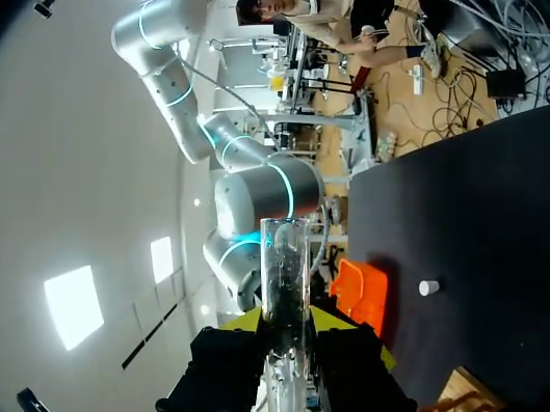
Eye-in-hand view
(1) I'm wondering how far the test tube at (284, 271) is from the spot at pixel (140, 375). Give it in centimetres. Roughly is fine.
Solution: ~297 centimetres
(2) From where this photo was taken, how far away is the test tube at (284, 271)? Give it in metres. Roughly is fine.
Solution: ~0.12 metres
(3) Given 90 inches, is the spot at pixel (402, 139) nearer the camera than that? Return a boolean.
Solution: true
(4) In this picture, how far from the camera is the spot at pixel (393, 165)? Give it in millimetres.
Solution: ~396 millimetres
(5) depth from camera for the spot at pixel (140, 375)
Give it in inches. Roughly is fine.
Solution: ~66 inches
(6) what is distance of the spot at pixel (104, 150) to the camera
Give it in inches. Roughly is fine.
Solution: ~66 inches
